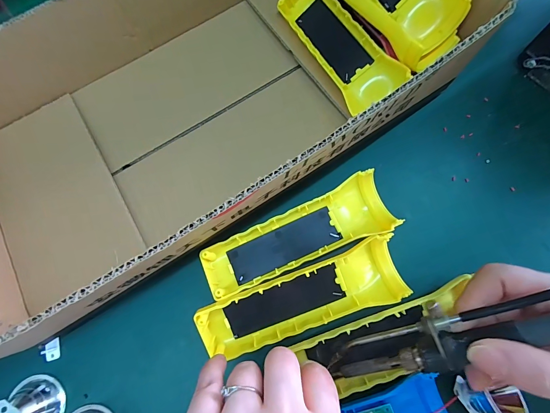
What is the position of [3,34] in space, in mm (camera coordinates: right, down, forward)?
(-205, -130, 221)

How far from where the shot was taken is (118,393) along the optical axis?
0.226 metres

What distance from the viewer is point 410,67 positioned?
8.89 inches

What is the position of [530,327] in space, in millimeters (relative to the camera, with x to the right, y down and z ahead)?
(147, 70, 169)

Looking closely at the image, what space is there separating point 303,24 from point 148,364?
333mm

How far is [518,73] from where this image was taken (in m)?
0.277

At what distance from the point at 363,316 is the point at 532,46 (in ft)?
0.919

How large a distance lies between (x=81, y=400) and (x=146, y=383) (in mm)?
46

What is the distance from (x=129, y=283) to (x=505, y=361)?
0.221m

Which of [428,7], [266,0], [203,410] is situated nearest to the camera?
[203,410]

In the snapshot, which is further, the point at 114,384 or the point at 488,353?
the point at 114,384

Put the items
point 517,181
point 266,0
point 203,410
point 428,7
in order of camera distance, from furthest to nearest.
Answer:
point 266,0 > point 517,181 > point 428,7 > point 203,410

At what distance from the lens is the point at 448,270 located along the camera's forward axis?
23.7 cm

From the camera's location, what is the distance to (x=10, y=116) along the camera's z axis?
10.53 inches

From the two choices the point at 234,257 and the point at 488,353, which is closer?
the point at 488,353

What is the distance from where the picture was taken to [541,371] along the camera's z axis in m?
0.140

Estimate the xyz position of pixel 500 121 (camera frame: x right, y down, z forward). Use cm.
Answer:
(20.8, -7.8, 27.0)

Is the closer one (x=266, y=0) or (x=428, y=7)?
(x=428, y=7)

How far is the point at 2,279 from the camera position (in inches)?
8.75

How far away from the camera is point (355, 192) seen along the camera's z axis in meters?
0.253

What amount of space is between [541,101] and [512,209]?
0.110 metres

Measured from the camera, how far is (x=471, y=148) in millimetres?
264

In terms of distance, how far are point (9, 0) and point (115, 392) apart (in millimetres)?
496
